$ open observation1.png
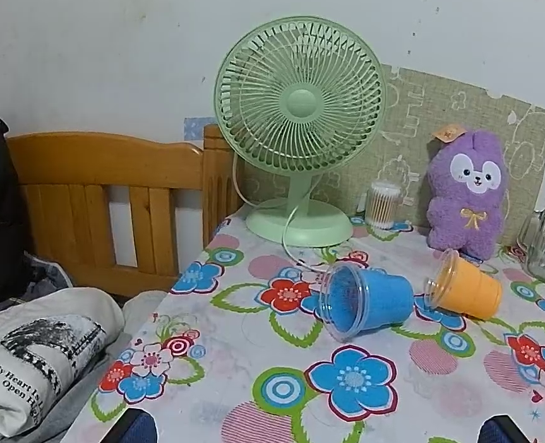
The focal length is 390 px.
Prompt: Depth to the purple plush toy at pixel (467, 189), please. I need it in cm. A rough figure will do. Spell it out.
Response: fifty-seven centimetres

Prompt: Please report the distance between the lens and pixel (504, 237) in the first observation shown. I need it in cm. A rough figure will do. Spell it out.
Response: sixty-six centimetres

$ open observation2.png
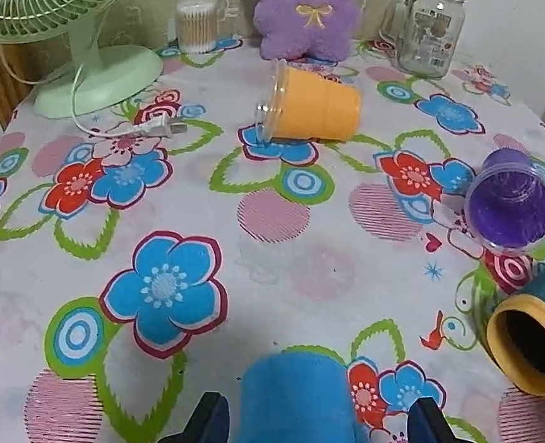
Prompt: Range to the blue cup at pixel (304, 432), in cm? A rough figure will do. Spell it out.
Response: thirteen centimetres

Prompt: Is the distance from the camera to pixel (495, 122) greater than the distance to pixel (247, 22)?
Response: no

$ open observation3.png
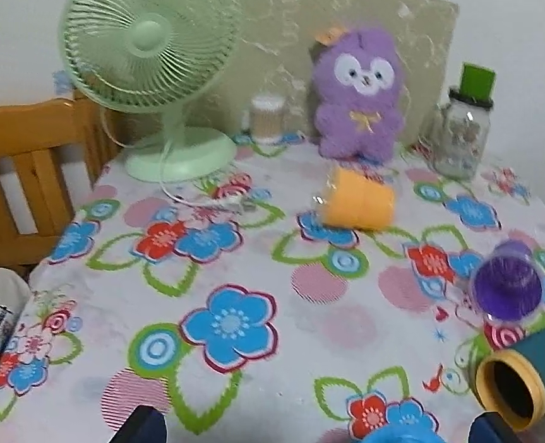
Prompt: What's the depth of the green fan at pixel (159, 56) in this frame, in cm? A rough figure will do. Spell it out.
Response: forty centimetres

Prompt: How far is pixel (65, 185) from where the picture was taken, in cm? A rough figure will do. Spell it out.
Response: seventy centimetres

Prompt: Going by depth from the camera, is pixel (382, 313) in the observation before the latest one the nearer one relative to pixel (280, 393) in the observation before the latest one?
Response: no

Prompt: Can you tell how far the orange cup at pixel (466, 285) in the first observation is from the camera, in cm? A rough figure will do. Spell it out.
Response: forty centimetres

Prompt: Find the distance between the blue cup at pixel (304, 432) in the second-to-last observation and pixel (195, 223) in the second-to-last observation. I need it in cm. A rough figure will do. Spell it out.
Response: eighteen centimetres

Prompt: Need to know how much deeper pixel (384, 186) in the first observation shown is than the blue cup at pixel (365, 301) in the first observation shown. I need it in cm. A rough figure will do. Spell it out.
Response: thirty-one centimetres

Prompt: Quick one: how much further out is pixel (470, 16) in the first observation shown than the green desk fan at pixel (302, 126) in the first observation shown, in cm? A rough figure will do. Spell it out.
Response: seven centimetres

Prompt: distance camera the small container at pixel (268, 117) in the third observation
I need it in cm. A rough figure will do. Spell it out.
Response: sixty-two centimetres

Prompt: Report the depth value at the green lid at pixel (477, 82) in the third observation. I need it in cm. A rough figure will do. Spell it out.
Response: forty-nine centimetres

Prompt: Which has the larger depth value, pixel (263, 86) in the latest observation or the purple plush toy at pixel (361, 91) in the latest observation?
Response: pixel (263, 86) in the latest observation

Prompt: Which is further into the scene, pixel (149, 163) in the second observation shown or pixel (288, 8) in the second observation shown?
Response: pixel (288, 8) in the second observation shown

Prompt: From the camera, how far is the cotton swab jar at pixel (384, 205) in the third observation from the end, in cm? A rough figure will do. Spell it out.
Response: sixty-five centimetres

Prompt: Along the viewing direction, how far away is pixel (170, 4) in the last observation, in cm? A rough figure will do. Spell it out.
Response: thirty-seven centimetres

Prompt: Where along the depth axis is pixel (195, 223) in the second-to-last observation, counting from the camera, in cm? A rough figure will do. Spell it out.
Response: twenty-eight centimetres

